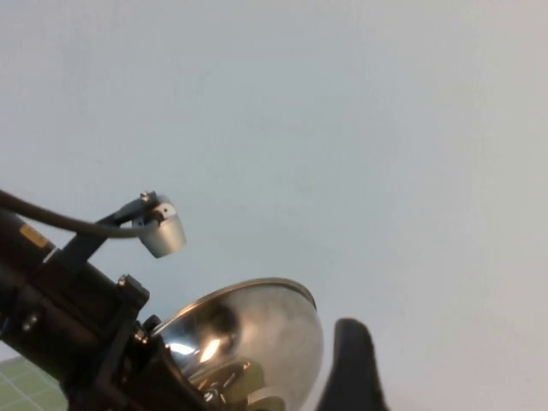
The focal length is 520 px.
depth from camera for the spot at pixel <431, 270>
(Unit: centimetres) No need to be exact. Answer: 48 cm
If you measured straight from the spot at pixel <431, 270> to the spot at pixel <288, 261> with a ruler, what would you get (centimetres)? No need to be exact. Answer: 15 cm
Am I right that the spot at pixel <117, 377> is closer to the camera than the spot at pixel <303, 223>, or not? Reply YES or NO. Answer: YES
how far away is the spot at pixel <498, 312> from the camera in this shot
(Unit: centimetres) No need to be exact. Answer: 45 cm
